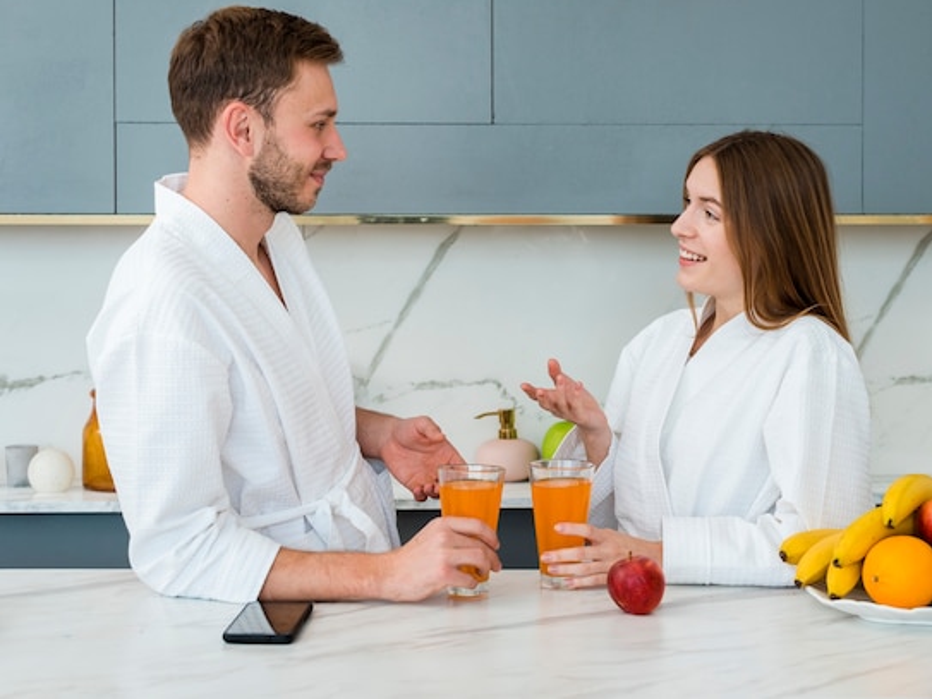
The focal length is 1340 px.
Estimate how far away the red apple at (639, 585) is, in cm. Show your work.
Endpoints: (635, 555), (635, 615)
True size ≈ 6.7 cm
Size in the image = 615 − 555 = 60 px
Depth = focal length × true size ÷ size in the image = 1340 × 6.7 ÷ 60 = 149.6 cm
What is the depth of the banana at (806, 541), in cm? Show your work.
Endpoints: (787, 563), (835, 529)
True size ≈ 7.2 cm
Size in the image = √((835 − 787)² + (563 − 529)²) = 59 px
Depth = focal length × true size ÷ size in the image = 1340 × 7.2 ÷ 59 = 163.5 cm
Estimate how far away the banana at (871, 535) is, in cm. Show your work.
Endpoints: (832, 560), (913, 514)
True size ≈ 10.4 cm
Size in the image = √((913 − 832)² + (560 − 514)²) = 93 px
Depth = focal length × true size ÷ size in the image = 1340 × 10.4 ÷ 93 = 149.8 cm
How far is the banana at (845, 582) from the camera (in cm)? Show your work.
Endpoints: (825, 580), (860, 580)
True size ≈ 3.9 cm
Size in the image = 860 − 825 = 35 px
Depth = focal length × true size ÷ size in the image = 1340 × 3.9 ÷ 35 = 149.3 cm
